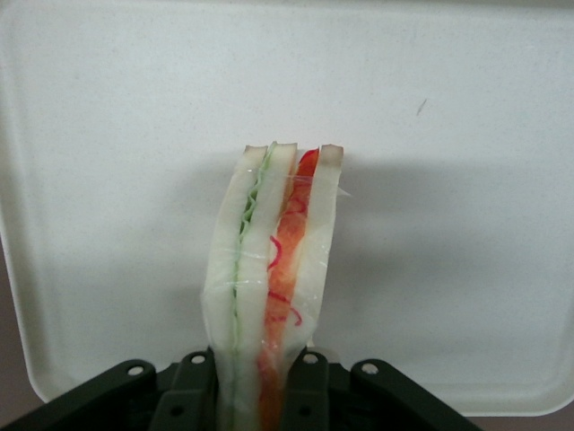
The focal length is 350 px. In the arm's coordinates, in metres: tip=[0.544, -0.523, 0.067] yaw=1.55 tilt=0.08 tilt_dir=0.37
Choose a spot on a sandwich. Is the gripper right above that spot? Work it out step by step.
Sandwich: pixel (273, 269)
Where the gripper would land: (263, 331)
Gap right in the picture ≈ 0.006 m
Gap up in the picture ≈ 0.045 m
Picture right, in the arm's axes = (cos(yaw), sin(yaw)) = (cos(1.55), sin(1.55)) = (0.021, 1.000)
Picture up, in the arm's axes = (-sin(yaw), cos(yaw)) = (-1.000, 0.021)
Move = gap right * picture right + gap up * picture up = 0.006 * (0.021, 1.000) + 0.045 * (-1.000, 0.021) = (-0.045, 0.007) m
Target = tip + move = (0.544, -0.523) + (-0.045, 0.007) = (0.499, -0.516) m
Distance to move = sqrt((-0.045)^2 + 0.007^2) = 0.046 m
Lined up (within 0.02 m)? 0.046 >= 0.02, so no
